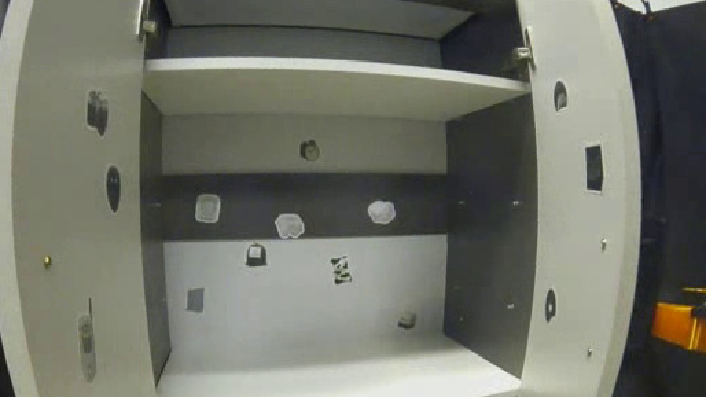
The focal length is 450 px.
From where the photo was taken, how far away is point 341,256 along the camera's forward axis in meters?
0.741

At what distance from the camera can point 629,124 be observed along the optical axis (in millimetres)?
368

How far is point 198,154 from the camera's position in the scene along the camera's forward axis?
0.669m

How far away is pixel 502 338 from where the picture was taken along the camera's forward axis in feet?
1.931

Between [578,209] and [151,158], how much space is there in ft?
1.762

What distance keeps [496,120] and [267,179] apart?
1.240ft

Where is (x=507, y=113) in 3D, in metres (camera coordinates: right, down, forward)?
(0.227, -0.143, 0.604)

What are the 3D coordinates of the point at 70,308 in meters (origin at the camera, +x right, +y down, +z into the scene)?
(-0.157, 0.068, 0.201)

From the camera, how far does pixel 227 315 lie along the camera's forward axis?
0.677 metres

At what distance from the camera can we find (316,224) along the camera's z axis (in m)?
0.729

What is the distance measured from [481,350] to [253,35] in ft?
2.324

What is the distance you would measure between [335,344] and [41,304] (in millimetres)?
621

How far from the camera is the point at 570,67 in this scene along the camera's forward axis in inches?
17.40

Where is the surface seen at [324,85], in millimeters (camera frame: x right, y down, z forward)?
(-34, -169, 561)

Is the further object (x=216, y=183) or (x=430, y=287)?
(x=430, y=287)

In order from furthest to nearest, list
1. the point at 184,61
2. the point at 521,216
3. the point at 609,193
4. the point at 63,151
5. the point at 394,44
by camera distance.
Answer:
the point at 394,44, the point at 521,216, the point at 184,61, the point at 609,193, the point at 63,151

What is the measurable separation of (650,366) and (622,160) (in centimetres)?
106.5

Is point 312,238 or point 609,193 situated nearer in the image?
point 609,193

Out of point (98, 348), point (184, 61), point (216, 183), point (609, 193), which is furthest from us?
point (216, 183)

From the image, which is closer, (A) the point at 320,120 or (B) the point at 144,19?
(B) the point at 144,19

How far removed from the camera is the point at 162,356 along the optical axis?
1.842ft

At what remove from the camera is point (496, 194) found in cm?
63.2

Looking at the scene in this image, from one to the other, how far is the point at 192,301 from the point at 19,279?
54.9 cm
